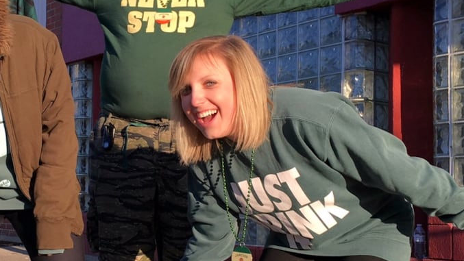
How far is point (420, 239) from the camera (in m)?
5.72
